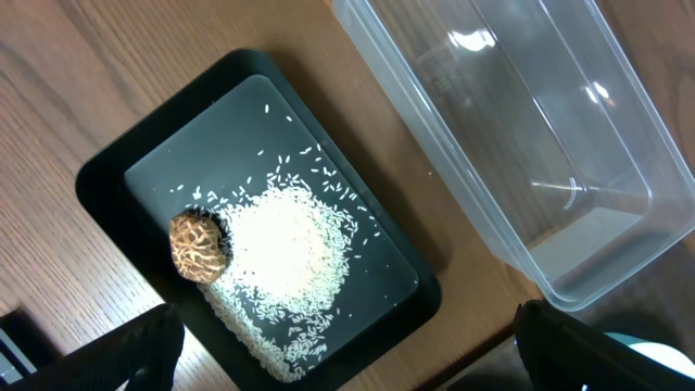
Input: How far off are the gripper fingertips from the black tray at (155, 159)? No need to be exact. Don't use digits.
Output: twenty-eight centimetres
